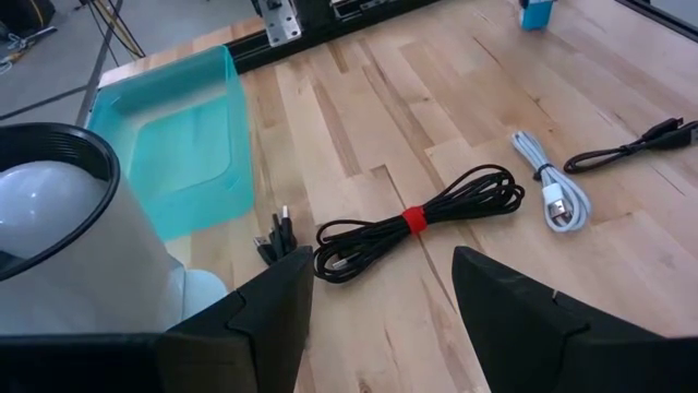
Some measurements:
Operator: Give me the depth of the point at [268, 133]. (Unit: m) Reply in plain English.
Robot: It's 0.450 m away.
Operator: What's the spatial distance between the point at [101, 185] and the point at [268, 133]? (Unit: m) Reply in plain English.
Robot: Just about 0.262 m.
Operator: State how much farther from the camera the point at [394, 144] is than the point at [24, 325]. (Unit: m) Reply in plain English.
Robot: I'd say 0.222 m.
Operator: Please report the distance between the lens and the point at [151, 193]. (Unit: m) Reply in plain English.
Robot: 0.430 m, roughly.
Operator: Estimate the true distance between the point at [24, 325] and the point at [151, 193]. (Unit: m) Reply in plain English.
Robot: I'd say 0.286 m.
